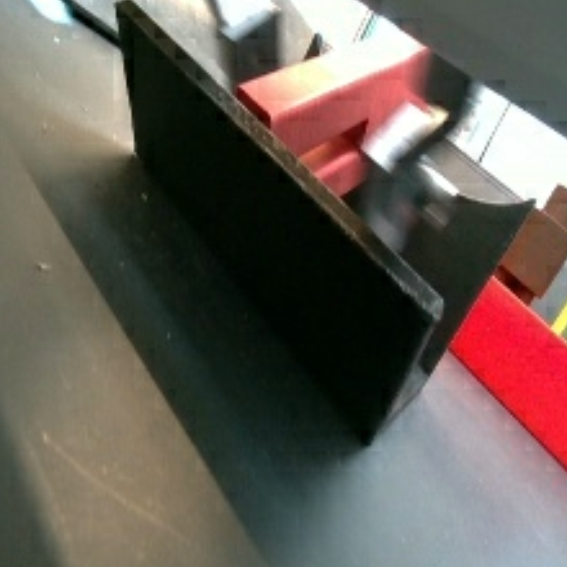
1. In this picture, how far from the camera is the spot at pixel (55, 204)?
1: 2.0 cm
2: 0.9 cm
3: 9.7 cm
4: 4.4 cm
3: 9.7 cm
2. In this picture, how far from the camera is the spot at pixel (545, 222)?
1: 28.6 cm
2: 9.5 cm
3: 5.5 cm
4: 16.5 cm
1: 28.6 cm
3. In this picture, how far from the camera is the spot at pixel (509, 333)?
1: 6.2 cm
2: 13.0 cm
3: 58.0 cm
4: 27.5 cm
4: 27.5 cm
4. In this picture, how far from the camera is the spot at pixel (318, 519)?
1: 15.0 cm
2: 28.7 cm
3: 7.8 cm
3: 7.8 cm
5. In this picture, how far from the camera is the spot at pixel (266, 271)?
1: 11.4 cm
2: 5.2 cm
1: 11.4 cm
